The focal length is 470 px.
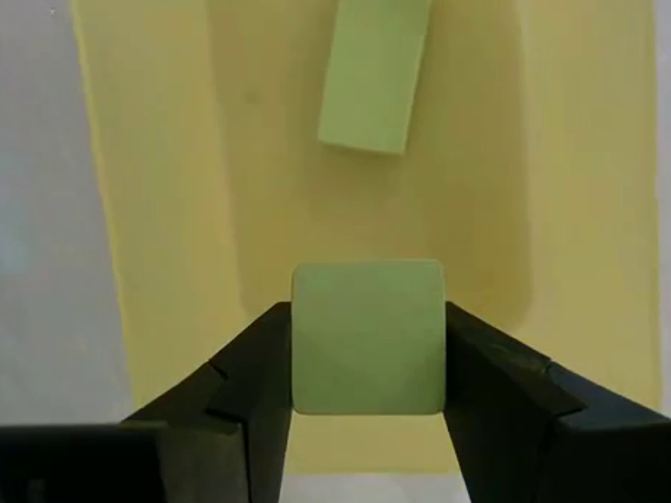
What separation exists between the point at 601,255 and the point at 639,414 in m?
0.121

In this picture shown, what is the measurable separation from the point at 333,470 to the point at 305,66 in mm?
161

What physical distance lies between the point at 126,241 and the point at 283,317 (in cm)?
12.6

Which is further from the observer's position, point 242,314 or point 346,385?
point 242,314

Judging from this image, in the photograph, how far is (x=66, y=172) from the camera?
7.67 inches

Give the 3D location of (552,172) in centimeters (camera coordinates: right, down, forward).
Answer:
(7.5, -2.7, 16.4)

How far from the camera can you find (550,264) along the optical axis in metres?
0.170

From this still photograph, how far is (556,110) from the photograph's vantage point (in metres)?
0.163

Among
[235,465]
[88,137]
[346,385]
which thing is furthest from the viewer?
[88,137]

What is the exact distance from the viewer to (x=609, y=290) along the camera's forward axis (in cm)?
17.0

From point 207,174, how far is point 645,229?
0.161 meters

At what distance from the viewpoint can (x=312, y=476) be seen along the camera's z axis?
0.199 metres

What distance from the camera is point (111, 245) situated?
196 millimetres

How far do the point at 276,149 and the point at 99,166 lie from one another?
0.247 feet

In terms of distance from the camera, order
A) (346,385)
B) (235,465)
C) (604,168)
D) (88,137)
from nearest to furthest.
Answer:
1. (235,465)
2. (346,385)
3. (604,168)
4. (88,137)

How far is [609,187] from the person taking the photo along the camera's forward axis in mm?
165

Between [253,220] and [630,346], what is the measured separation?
14.7 centimetres

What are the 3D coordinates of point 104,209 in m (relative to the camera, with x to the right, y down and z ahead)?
(-0.096, -0.017, 0.195)

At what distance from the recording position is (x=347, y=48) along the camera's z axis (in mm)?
156

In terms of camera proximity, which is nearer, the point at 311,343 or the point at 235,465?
the point at 235,465

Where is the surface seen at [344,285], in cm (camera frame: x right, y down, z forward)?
(0.2, 0.6, 9.1)

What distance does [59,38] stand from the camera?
187mm

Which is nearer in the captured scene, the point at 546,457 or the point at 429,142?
the point at 546,457
